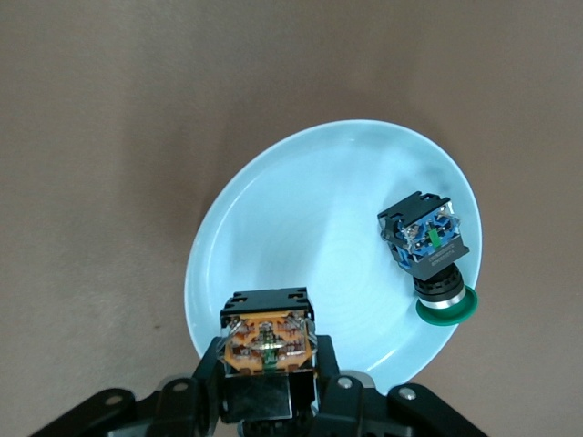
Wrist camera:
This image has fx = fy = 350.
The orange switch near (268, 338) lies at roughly 14.0 cm from the camera.
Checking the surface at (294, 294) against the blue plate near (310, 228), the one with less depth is the surface at (294, 294).
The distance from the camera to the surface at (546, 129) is 23.6 cm.
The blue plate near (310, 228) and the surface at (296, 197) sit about 2.1 cm from each other.
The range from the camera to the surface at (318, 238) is 20.6 cm.
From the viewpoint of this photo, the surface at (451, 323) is 21.4 cm away.
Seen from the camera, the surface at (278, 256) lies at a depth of 20.2 cm.
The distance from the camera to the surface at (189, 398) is 10.9 cm.
